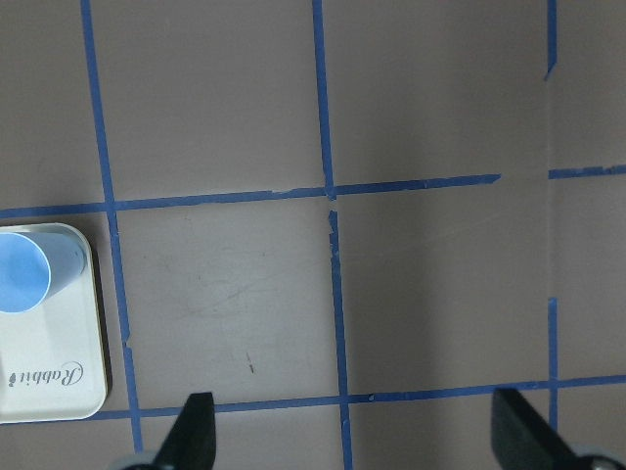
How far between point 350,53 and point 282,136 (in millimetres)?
112

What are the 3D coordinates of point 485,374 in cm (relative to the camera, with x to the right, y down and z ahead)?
(19.5, 15.8, 52.0)

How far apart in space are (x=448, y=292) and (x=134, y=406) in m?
0.382

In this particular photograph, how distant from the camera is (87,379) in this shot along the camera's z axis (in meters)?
0.514

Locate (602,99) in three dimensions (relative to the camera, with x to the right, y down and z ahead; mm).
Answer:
(307, -147, 484)

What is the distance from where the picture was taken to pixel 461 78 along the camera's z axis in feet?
1.576

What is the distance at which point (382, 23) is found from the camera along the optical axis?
1.551 feet

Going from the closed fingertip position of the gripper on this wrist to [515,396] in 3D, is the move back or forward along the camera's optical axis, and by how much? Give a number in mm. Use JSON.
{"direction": "back", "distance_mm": 24}

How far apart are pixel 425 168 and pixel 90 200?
366 millimetres

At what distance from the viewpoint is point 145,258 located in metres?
0.502

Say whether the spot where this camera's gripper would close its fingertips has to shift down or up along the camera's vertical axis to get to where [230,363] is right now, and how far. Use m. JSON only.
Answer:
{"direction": "down", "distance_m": 0.087}

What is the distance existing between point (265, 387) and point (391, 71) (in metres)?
0.375

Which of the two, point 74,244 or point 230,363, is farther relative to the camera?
point 230,363

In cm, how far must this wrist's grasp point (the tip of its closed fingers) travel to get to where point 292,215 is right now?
34.8

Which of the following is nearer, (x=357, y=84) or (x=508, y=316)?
(x=357, y=84)

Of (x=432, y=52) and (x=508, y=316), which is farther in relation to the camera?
(x=508, y=316)

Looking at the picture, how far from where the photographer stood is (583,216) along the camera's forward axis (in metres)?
0.499

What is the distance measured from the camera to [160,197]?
49.3cm

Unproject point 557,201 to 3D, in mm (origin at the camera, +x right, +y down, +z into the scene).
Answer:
(264, -39, 497)

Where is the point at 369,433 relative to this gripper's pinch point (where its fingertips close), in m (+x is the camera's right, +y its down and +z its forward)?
(0.050, 0.171, 0.367)

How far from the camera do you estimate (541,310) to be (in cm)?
51.1

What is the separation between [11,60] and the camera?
0.475 metres

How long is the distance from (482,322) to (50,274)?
446 millimetres

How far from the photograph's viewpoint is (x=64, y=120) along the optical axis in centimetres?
48.3

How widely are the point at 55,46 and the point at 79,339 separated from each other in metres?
0.317
